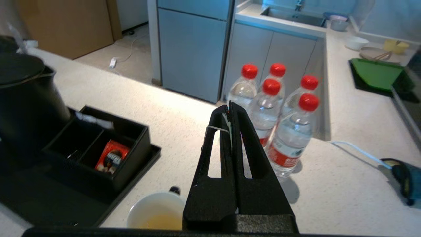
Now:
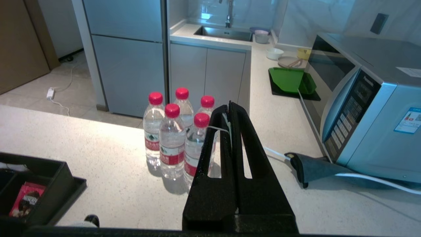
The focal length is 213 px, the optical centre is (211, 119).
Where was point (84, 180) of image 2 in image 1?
[159, 148]
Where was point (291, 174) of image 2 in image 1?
[388, 185]
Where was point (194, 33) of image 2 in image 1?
[261, 13]
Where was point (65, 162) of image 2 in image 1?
[147, 127]
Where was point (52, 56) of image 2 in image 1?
[117, 28]
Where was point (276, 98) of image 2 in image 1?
[361, 93]
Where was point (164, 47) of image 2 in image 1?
[227, 26]
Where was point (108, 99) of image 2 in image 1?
[163, 74]
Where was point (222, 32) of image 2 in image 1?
[290, 16]
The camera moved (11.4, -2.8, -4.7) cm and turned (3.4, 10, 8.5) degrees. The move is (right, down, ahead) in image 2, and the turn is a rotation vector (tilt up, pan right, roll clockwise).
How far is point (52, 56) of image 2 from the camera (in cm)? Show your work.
Match in image 1: (117, 28)
Lens distortion: small
Corrected for the turn = (117, 28) rotated by (-3.4, -10, -8.5) degrees = (58, 53)
Shift in x = 58 - 52 = 6 px, too small to triangulate
Depth by eye ~ 272.6 cm
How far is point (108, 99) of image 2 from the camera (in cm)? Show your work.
Match in image 1: (163, 74)
Lens distortion: small
Corrected for the turn = (163, 74) rotated by (-3.4, -10, -8.5) degrees = (117, 96)
Shift in x = 117 - 108 = 9 px, too small to triangulate
Depth by eye ~ 190.7 cm
